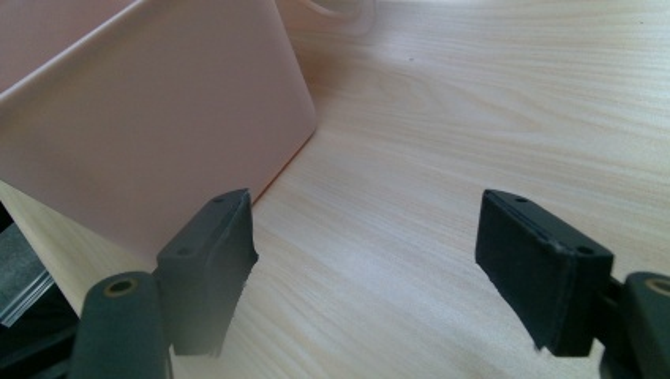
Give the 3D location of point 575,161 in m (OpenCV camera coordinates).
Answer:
(0.125, -0.014, 0.176)

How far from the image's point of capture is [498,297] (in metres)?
0.152

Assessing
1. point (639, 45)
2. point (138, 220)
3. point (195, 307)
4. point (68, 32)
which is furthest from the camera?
point (68, 32)

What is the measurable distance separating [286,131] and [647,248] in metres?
0.190

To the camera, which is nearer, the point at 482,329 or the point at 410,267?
the point at 482,329

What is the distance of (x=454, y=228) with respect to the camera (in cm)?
17.6

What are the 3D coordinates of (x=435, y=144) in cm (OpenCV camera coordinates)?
(6.2, -2.7, 21.0)

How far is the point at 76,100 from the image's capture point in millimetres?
124

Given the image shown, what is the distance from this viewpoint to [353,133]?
235 millimetres

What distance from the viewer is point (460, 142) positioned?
8.05 inches

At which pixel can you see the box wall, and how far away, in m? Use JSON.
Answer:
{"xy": [144, 133], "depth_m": 0.150}

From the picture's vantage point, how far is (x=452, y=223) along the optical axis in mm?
177

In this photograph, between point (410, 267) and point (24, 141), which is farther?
point (410, 267)

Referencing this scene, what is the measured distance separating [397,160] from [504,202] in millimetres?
126

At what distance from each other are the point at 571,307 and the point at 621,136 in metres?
0.159

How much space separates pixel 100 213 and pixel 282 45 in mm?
124

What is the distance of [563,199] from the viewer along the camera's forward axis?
0.550ft

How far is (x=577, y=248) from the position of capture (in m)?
0.066
